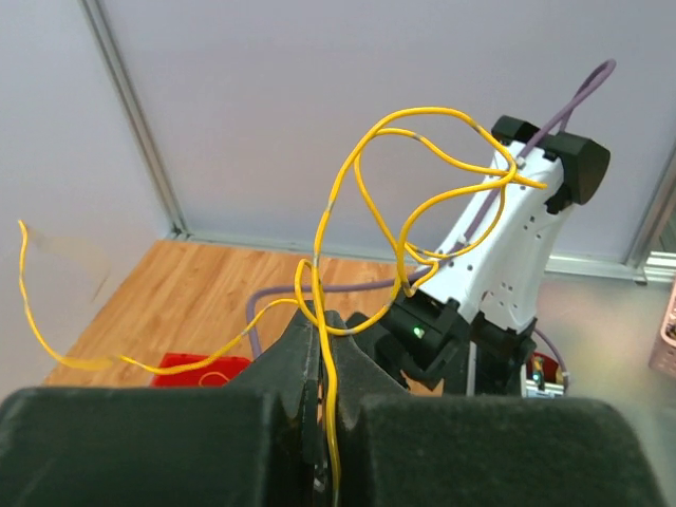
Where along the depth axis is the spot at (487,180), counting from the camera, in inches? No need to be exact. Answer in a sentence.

The spot at (487,180) has a depth from the camera of 18 in.

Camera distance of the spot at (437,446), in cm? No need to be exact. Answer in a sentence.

In camera coordinates, the spot at (437,446) has a depth of 3 cm.

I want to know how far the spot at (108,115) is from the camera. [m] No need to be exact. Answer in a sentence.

The estimated depth of the spot at (108,115) from the camera is 0.90 m.

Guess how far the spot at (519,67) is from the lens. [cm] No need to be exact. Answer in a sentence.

The camera sees the spot at (519,67) at a depth of 74 cm.

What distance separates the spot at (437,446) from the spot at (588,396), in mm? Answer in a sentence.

The actual distance between the spot at (437,446) and the spot at (588,396) is close to 800 mm.

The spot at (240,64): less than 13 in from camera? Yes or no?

No.

